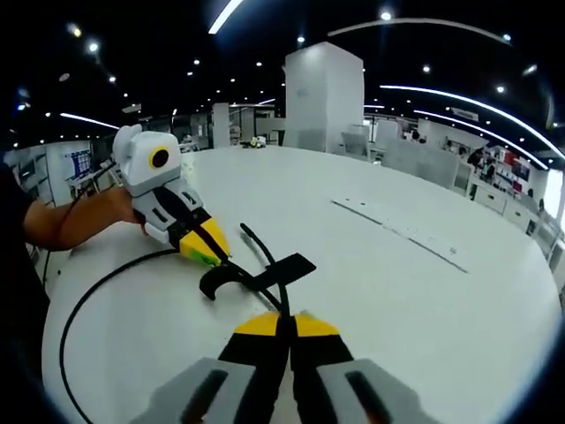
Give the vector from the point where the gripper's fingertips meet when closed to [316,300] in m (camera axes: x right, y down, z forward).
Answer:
(0.018, 0.015, 0.030)

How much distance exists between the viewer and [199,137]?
5.70 m

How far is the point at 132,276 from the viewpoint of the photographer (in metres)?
0.17

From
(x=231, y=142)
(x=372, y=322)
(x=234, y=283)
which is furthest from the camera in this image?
(x=231, y=142)

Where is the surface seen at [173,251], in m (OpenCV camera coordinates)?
(-0.151, 0.038, 0.217)

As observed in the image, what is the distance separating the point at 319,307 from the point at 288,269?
5.7cm

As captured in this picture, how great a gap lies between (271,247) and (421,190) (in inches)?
21.05

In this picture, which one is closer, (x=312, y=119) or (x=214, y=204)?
(x=214, y=204)

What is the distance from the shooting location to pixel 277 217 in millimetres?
302

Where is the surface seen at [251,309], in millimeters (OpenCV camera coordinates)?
(-30, 76, 149)

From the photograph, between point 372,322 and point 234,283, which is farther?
point 234,283

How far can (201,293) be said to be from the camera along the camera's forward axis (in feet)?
0.53

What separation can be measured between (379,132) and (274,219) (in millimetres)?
2307

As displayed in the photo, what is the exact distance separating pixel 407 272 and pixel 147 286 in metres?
0.30

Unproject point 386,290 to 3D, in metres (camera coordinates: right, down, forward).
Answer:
(0.104, 0.069, 0.161)

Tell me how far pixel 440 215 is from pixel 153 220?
1.721ft

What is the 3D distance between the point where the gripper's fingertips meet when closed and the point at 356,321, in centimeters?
5.8

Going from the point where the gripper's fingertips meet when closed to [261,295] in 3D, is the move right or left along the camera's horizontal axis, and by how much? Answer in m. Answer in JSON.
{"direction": "left", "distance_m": 0.033}

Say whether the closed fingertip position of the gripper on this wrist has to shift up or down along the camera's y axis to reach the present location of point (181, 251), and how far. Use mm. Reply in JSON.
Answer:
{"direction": "up", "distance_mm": 26}

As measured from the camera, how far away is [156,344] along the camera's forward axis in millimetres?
102

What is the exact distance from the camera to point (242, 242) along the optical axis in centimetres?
24.0

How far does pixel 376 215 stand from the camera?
12.06 inches

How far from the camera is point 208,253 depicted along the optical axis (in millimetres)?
177

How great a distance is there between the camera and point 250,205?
0.35m

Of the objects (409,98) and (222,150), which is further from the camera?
(409,98)

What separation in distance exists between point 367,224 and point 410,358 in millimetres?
219

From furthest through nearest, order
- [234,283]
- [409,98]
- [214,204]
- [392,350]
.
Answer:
[409,98]
[214,204]
[234,283]
[392,350]
